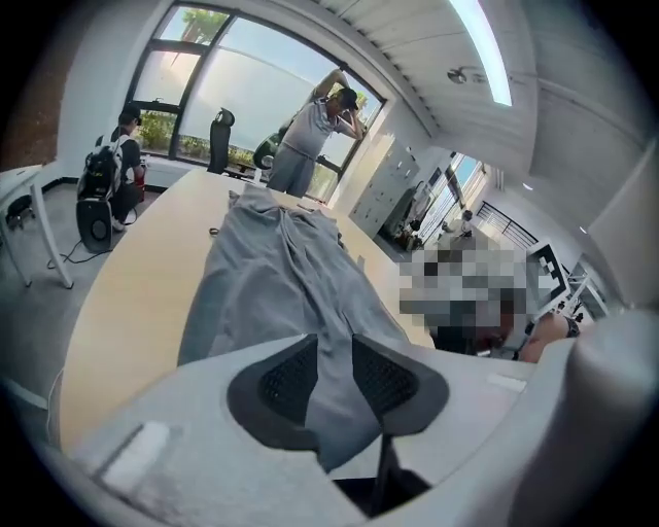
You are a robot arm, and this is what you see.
**Point (439, 146) is how far from the person seen at (309, 129) in m? Number only.**
2.703

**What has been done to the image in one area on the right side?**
Part of the right side has been pixelated into coarse blocks.

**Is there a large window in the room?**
Yes

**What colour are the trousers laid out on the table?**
Grey

**Can you estimate how far point (256, 276) is from point (248, 167) in m? Number only.**
1.896

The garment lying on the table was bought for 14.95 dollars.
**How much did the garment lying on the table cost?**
The garment on the table cost 14.95 dollars.

**Tell me if point (327, 247) is beyond 0.77 metres from the camera.**
Nope.

